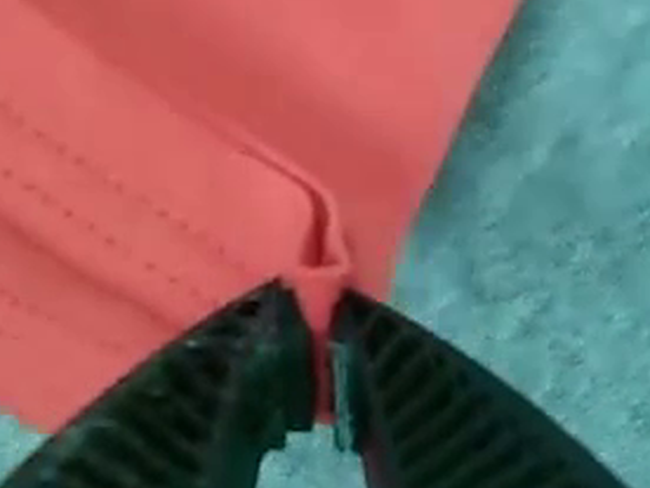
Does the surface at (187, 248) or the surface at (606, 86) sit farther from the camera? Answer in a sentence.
Of the surface at (187, 248) and the surface at (606, 86), the camera is farther from the surface at (606, 86).
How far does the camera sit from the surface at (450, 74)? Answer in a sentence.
The image puts the surface at (450, 74) at a depth of 15.4 cm.
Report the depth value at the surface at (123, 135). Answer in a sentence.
Along the camera's viewing axis, the surface at (123, 135) is 14.8 cm out.
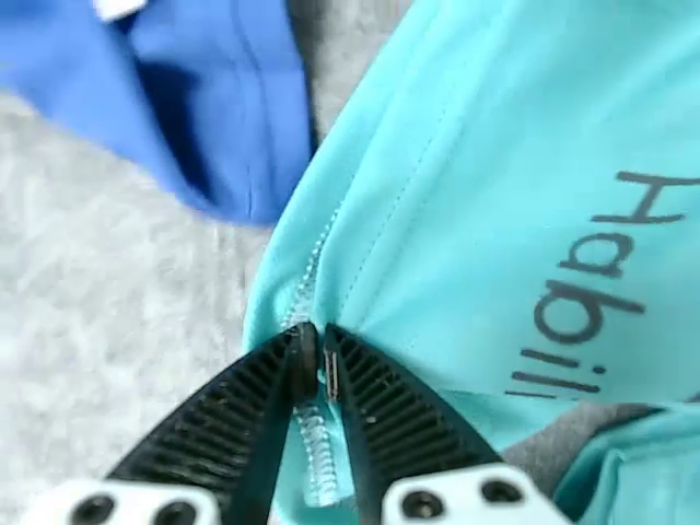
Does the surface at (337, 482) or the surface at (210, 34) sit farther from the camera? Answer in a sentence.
Of the surface at (337, 482) and the surface at (210, 34), the camera is farther from the surface at (337, 482).
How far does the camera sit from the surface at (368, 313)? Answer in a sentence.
The image puts the surface at (368, 313) at a depth of 13.4 cm.
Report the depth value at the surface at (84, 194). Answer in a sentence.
Along the camera's viewing axis, the surface at (84, 194) is 13.7 cm out.
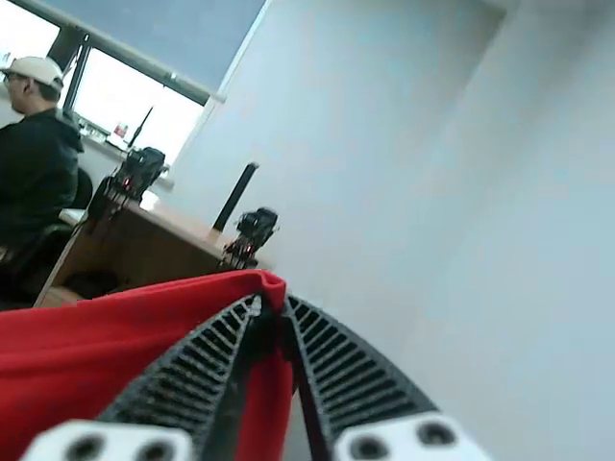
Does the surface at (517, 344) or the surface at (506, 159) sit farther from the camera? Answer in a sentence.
Of the surface at (517, 344) and the surface at (506, 159), the camera is farther from the surface at (506, 159).
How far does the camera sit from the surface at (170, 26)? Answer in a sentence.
The image puts the surface at (170, 26) at a depth of 213.6 cm.
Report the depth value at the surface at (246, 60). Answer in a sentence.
Along the camera's viewing axis, the surface at (246, 60) is 213.1 cm out.
